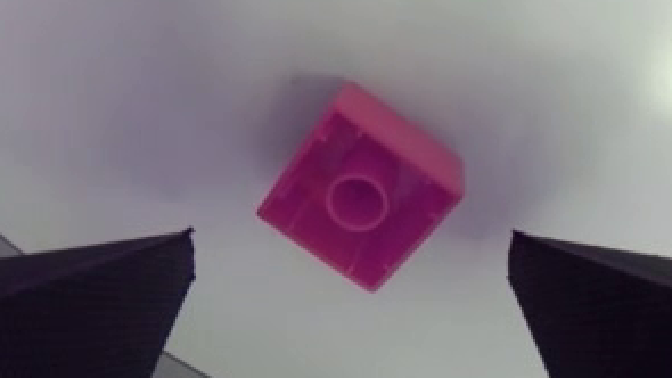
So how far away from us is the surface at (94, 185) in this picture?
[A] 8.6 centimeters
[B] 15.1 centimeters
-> B
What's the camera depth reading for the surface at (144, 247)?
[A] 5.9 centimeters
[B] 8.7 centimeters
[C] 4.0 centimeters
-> B
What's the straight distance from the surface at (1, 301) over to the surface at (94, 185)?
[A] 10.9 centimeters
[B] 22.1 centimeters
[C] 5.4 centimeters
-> A
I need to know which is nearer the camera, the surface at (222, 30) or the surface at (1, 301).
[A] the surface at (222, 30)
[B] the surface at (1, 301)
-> B
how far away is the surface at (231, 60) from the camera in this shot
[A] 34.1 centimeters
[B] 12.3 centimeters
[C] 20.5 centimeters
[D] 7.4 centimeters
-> B
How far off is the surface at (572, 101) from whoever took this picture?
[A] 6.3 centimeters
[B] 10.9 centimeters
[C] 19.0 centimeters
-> B
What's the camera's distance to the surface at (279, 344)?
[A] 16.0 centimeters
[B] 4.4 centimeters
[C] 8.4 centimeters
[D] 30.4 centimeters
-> A
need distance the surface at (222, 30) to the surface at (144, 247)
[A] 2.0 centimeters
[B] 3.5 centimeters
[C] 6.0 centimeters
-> C
